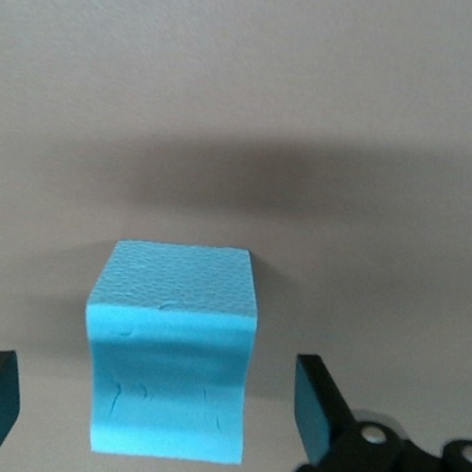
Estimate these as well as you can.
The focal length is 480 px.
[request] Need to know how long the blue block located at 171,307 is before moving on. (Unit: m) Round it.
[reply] 0.09 meters
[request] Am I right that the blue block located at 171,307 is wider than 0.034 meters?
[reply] yes
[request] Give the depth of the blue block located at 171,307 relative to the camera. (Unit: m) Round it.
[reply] 0.17 meters
